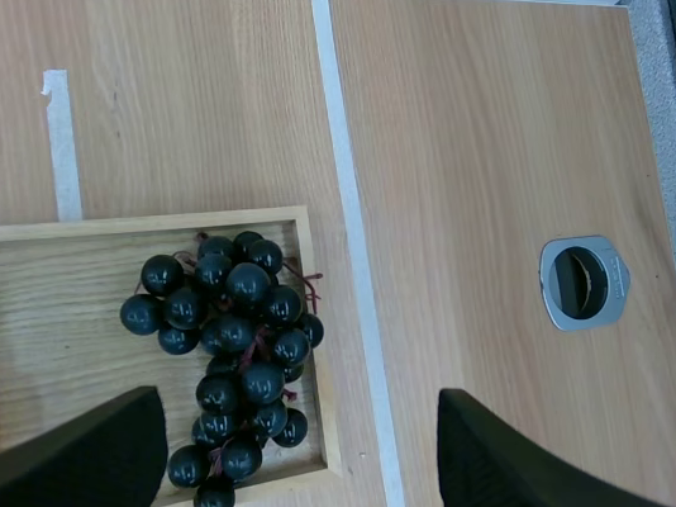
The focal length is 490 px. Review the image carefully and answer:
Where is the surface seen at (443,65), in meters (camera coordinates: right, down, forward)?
(0.076, -0.135, 0.355)

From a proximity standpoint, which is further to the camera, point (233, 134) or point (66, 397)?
point (233, 134)

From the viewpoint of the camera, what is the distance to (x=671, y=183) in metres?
0.386

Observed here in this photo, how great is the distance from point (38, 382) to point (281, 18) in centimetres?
26.1

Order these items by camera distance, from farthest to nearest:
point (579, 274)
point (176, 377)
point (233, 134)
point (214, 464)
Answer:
point (579, 274)
point (233, 134)
point (176, 377)
point (214, 464)

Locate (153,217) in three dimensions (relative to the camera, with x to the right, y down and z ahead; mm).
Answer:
(-99, -19, 269)

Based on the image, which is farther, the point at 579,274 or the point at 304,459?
the point at 579,274

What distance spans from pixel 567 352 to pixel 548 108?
0.187 m

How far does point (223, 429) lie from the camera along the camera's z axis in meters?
0.241

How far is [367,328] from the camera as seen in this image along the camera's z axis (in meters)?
0.316

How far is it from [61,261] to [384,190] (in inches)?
7.73

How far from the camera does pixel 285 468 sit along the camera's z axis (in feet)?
0.927

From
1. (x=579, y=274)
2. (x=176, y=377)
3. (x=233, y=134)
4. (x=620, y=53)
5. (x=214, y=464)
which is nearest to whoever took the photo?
(x=214, y=464)

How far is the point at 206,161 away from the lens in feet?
0.995

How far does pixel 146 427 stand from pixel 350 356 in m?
0.211

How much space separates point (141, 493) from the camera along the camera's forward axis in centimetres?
10.3

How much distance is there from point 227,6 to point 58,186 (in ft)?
0.499

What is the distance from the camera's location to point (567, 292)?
359mm

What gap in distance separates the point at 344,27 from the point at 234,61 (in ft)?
0.264

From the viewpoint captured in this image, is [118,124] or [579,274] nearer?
[118,124]

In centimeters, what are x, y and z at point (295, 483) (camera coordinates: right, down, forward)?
(-2.4, 12.8, 26.9)

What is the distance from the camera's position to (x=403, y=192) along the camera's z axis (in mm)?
334

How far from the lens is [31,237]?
253 millimetres
